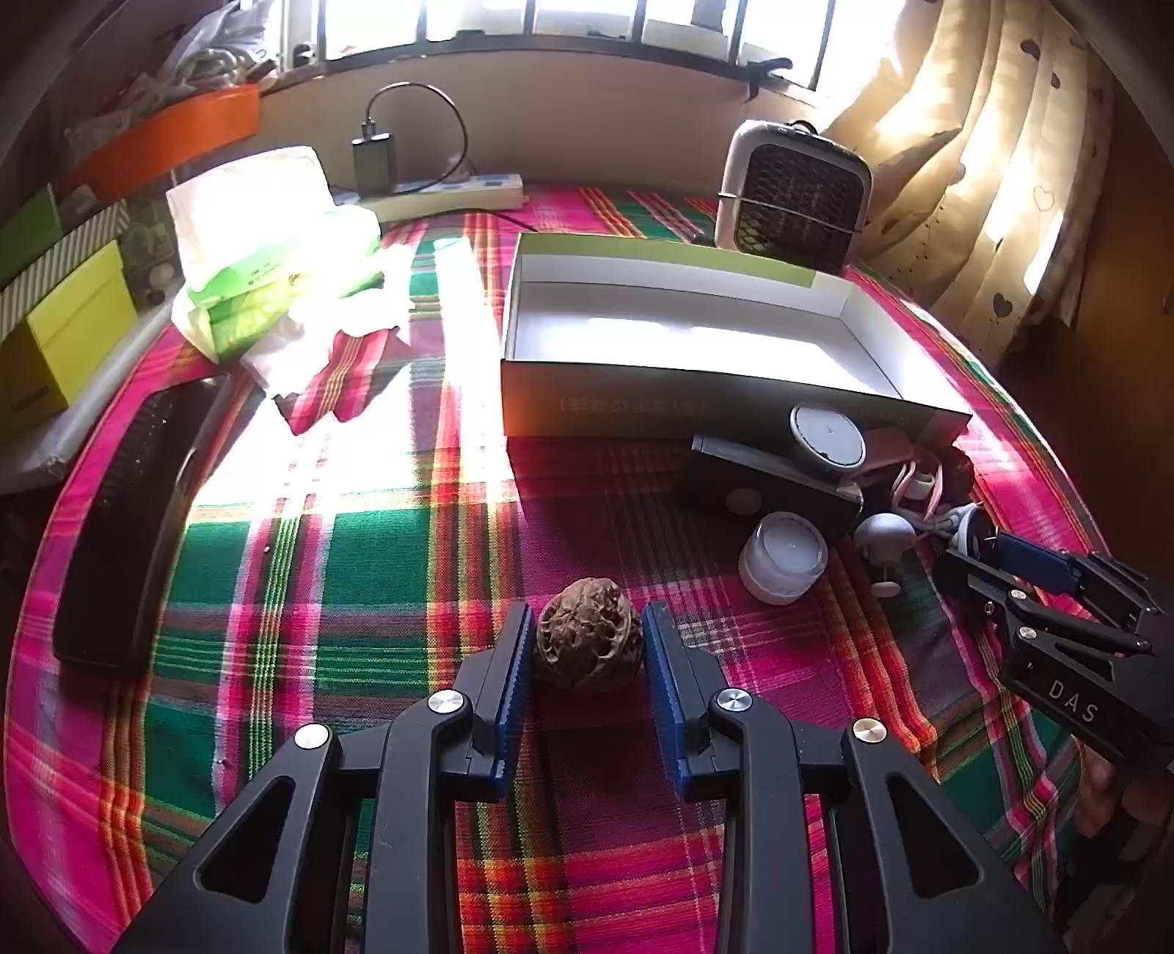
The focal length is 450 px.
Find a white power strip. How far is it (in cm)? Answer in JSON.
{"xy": [478, 190], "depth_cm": 35.4}
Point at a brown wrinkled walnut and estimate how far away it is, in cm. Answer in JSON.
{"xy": [588, 647], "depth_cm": 10.1}
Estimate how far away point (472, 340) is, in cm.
21.5
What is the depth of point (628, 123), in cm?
44.1
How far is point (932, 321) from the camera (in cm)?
35.5
